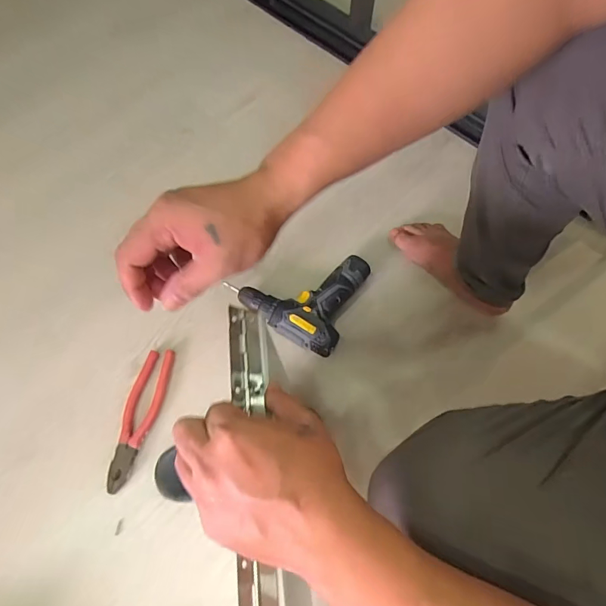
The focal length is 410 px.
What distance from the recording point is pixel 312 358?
0.702 meters

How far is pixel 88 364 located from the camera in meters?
0.717

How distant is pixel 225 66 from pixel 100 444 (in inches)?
37.34

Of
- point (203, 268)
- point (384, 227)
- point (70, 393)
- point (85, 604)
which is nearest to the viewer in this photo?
point (203, 268)

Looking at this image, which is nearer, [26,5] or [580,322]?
[580,322]

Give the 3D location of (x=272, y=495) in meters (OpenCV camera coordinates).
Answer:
(-0.018, 0.118, 0.249)

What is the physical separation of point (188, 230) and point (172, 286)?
48 millimetres

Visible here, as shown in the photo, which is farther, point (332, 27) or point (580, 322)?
point (332, 27)

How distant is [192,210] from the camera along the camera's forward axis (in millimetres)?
291

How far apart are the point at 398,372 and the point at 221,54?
0.915 m

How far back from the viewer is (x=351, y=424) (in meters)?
0.670

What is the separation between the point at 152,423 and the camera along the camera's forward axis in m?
0.656

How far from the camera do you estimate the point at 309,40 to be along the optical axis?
1.077 m

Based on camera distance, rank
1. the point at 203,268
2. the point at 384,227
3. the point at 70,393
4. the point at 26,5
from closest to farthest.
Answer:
the point at 203,268 < the point at 70,393 < the point at 384,227 < the point at 26,5

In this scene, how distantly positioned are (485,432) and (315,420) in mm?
143

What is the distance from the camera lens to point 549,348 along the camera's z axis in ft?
2.357

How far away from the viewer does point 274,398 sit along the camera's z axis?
0.333 meters

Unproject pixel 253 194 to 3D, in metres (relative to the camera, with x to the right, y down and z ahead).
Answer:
(-0.036, -0.080, 0.302)

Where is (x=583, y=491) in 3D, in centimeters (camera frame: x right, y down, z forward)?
(18.8, 12.7, 27.5)

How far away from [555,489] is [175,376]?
0.569 metres

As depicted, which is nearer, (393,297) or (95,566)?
(95,566)

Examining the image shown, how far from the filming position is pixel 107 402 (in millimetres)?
690

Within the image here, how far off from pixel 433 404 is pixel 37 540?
63.6cm
